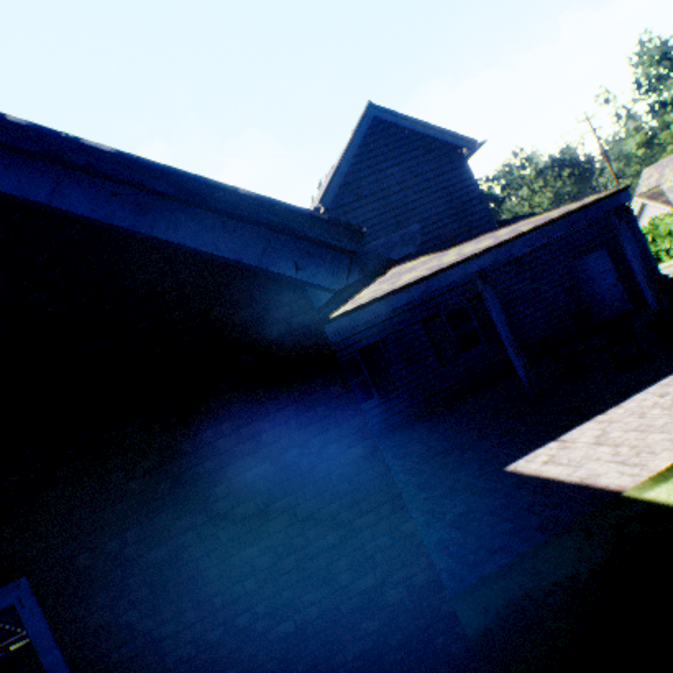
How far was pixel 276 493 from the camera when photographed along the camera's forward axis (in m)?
3.04

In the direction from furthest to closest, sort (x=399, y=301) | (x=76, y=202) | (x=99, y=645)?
(x=399, y=301), (x=99, y=645), (x=76, y=202)

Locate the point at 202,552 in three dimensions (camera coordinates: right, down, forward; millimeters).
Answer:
(-766, 1232, 2895)

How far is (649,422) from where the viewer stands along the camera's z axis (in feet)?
25.3

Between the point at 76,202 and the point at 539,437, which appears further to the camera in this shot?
the point at 539,437

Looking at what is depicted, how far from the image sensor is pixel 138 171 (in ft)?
8.25

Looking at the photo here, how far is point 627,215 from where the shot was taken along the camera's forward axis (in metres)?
18.9

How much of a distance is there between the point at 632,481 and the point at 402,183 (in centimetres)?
1272

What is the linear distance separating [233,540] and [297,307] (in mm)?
1431

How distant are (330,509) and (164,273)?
1719mm

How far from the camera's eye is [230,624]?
9.44 feet

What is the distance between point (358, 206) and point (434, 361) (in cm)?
535

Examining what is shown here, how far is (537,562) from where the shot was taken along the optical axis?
215 inches

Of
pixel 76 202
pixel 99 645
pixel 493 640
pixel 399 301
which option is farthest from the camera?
pixel 399 301

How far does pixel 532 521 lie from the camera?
6.25 m

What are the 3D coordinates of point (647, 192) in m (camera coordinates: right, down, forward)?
(28.83, -13.26, 51.44)

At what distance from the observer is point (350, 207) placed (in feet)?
54.0

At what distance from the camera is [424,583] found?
3.18 metres

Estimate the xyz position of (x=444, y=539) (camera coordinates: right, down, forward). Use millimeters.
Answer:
(1390, 2646, 6786)

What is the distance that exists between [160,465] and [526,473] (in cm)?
632

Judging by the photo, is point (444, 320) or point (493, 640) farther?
point (444, 320)

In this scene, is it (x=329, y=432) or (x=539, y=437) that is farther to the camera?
(x=539, y=437)

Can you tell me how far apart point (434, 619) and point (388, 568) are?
0.43 meters
